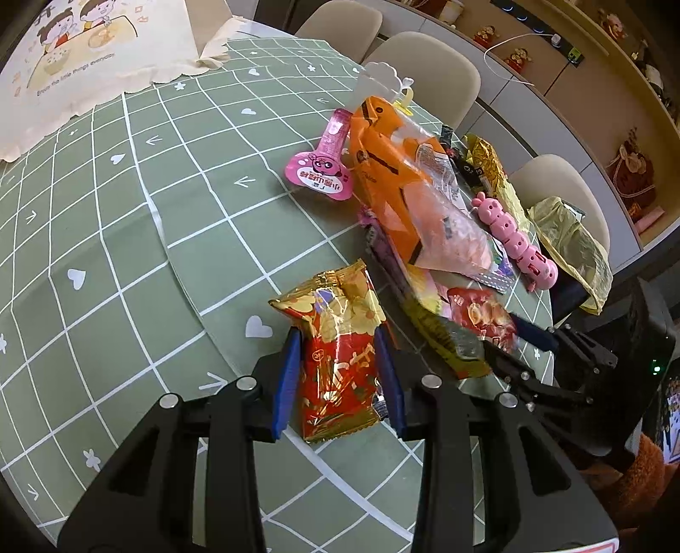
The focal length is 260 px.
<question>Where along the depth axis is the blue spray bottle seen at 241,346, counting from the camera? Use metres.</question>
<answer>No blue spray bottle visible.</answer>
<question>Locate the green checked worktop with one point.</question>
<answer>128,238</answer>
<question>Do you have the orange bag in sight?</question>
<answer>Yes.</answer>
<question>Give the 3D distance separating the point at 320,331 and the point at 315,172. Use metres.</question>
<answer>About 0.116 metres.</answer>
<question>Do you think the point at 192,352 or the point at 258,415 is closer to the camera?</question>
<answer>The point at 258,415.</answer>
